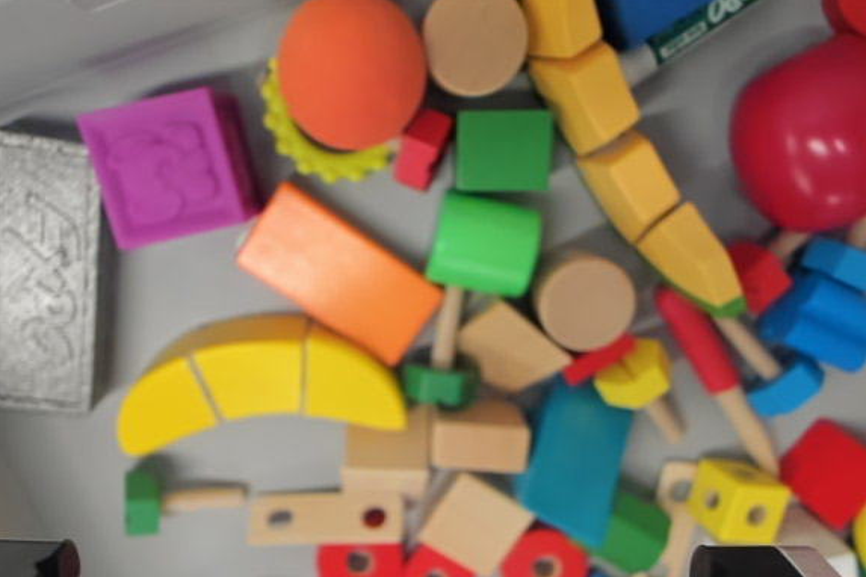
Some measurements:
**The location of the orange block at (358, 290): how do I move the purple block at (171, 159) there, using the camera's left/right, up/down and forward/back?
[1] left 0.073 metres, down 0.049 metres, forward 0.048 metres [2] right 0.073 metres, down 0.049 metres, forward 0.048 metres [3] right 0.073 metres, up 0.049 metres, forward 0.048 metres [4] left 0.073 metres, up 0.049 metres, forward 0.048 metres**
[2]

**Does the orange block at (358, 290) have a width below 0.02 metres?
[1] Yes [2] No**
[2]

**width of the purple block at (171, 159) less than 0.03 metres?
[1] Yes [2] No**
[2]

